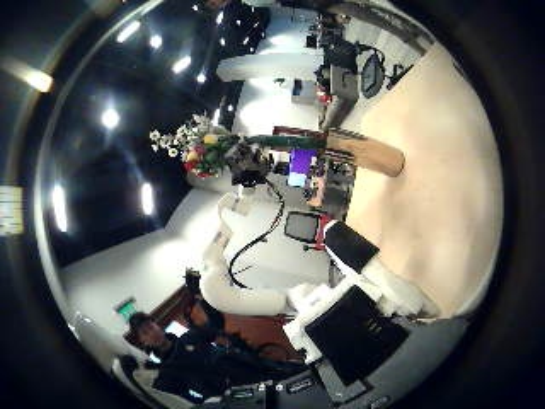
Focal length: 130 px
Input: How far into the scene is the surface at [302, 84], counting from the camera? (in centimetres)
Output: Roughly 296.8 centimetres.
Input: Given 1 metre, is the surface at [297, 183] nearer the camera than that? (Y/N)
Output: N.
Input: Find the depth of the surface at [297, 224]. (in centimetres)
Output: 200.8 centimetres or so.
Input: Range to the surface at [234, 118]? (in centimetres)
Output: It's roughly 417.3 centimetres from the lens.
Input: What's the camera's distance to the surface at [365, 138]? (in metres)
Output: 0.301 metres, roughly.
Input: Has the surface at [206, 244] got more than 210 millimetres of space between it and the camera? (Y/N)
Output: Y.
